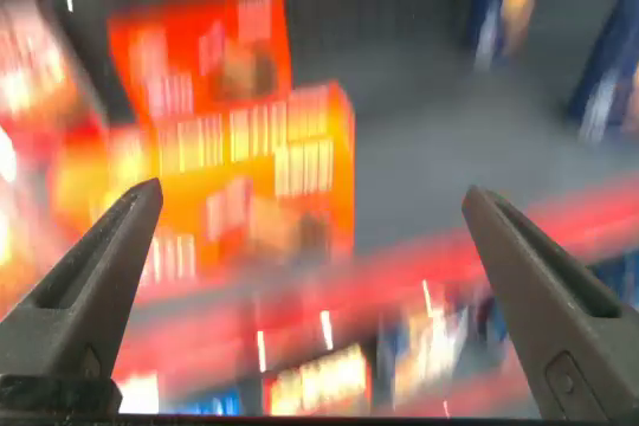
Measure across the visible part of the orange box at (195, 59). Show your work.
True size ≈ 17.3 cm
Opposite edges: (119, 71), (287, 45)
Size in the image = √((287 − 119)² + (71 − 45)²) = 170 px
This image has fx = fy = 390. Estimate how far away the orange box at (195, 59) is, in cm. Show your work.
Distance = focal length × true size / size in the image = 390 × 17.3 / 170 = 39.7 cm
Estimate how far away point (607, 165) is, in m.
0.309
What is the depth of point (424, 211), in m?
0.299
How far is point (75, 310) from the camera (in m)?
0.075
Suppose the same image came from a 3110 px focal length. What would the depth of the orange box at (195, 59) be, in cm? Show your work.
Distance = focal length × true size / size in the image = 3110 × 17.3 / 170 = 316.5 cm
